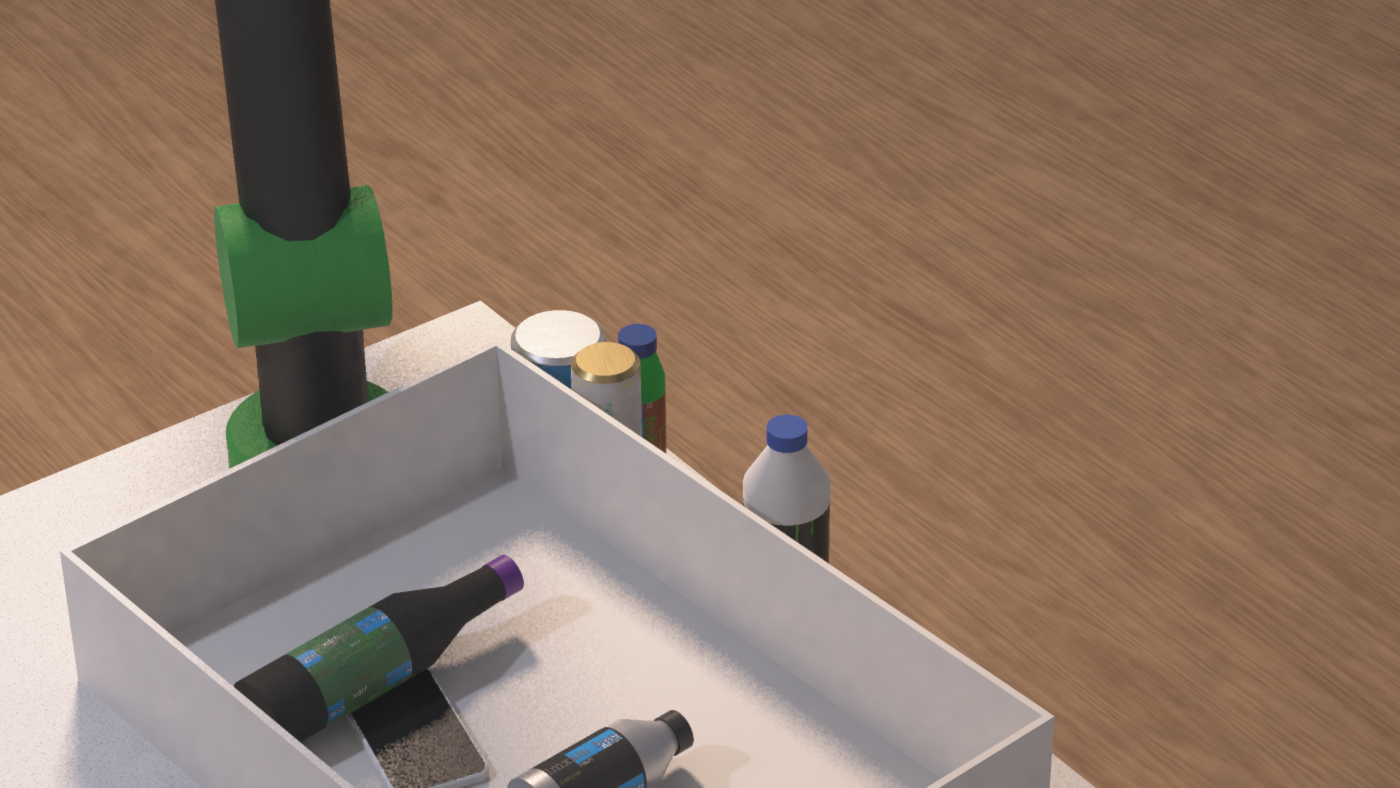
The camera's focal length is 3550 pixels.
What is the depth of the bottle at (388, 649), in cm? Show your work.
True size ≈ 5.9 cm
Endpoints: (365, 609), (406, 680)
Size in the image = √((406 - 365)² + (680 - 609)²) = 82 px
Depth = focal length · true size / size in the image = 3550 · 5.9 / 82 = 255.4 cm
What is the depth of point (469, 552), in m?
2.723
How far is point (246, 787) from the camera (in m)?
2.449
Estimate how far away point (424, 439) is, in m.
2.737
